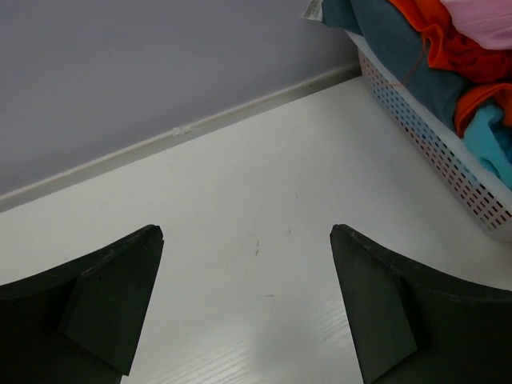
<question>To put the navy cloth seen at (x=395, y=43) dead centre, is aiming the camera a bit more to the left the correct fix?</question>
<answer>No</answer>
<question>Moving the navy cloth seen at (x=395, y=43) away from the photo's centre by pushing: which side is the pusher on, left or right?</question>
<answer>Left</answer>
